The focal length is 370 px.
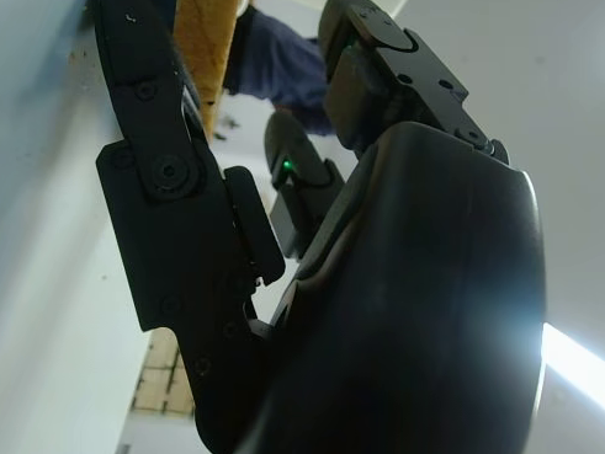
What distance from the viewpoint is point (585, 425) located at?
6.384 feet

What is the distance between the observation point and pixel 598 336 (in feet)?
6.634

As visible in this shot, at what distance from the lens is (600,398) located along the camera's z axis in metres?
1.858

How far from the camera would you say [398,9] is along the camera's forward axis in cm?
32.2

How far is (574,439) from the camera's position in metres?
1.982

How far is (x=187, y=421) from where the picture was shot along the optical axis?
349.7cm
